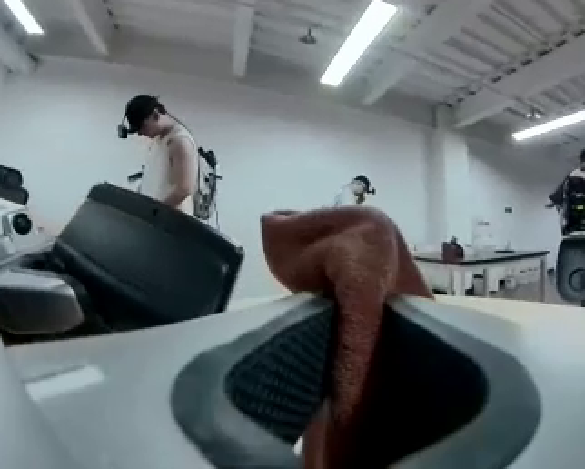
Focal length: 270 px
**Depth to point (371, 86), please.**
Approximately 3176 millimetres.

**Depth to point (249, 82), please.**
Approximately 3263 millimetres.

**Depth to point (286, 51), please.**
Approximately 2956 millimetres.

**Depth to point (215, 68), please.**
Approximately 3174 millimetres.

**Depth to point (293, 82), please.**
Approximately 3343 millimetres.

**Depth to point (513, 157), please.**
Approximately 4034 millimetres.

